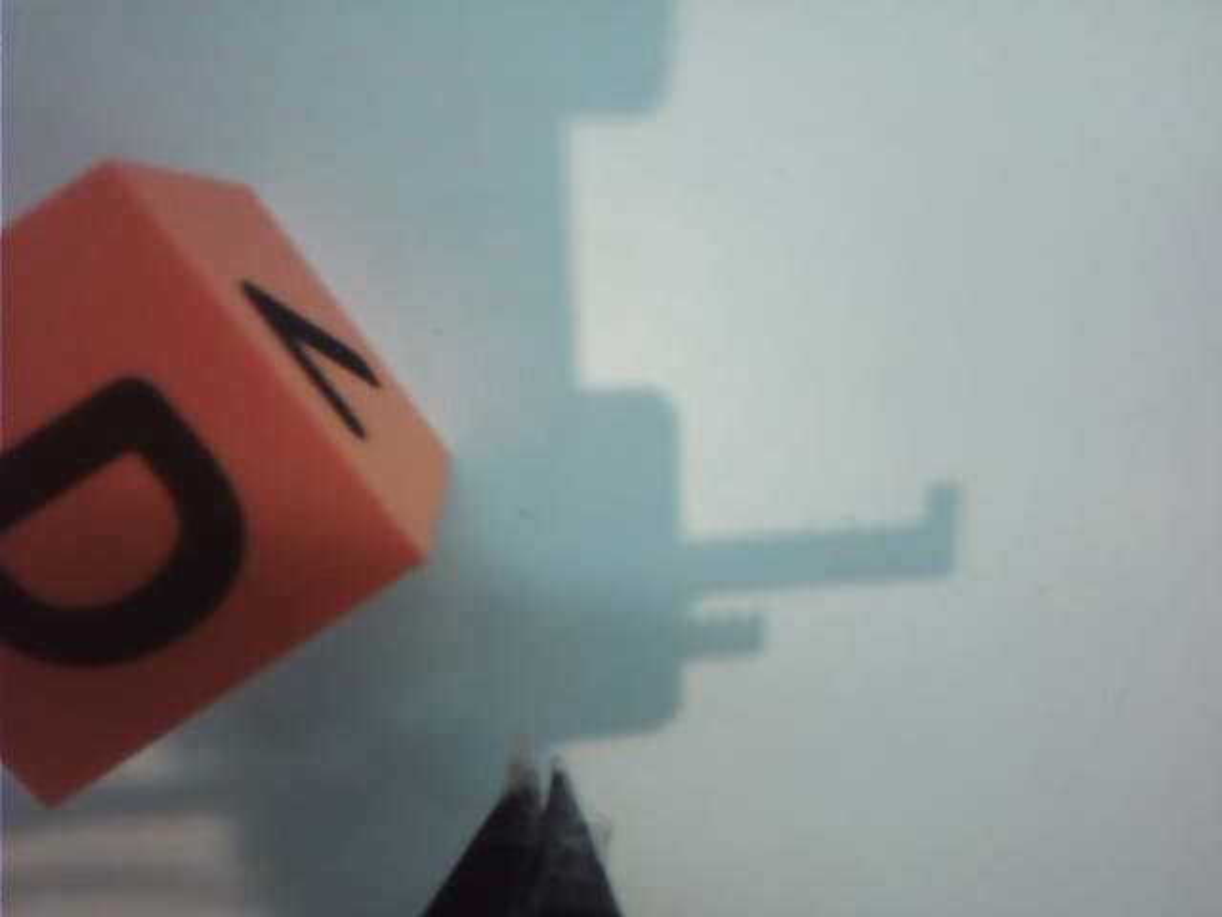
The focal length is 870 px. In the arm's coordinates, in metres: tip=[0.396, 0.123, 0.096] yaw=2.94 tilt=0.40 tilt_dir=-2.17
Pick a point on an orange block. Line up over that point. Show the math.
Orange block: at (222, 472)
Where the gripper would land: (522, 598)
Gap right in the picture: about -0.034 m
Gap up in the picture: about 0.035 m
Picture right, in the arm's axes = (cos(yaw), sin(yaw)) = (cos(2.94), sin(2.94)) = (-0.980, 0.200)
Picture up, in the arm's axes = (-sin(yaw), cos(yaw)) = (-0.200, -0.980)
Move = gap right * picture right + gap up * picture up = -0.034 * (-0.980, 0.200) + 0.035 * (-0.200, -0.980) = (0.026, -0.041) m
Goal = tip + move = (0.396, 0.123) + (0.026, -0.041) = (0.422, 0.082) m
Distance to move = sqrt(0.026^2 + (-0.041)^2) = 0.049 m
Lined up before moving (within 0.02 m)? 0.049 >= 0.02, so no
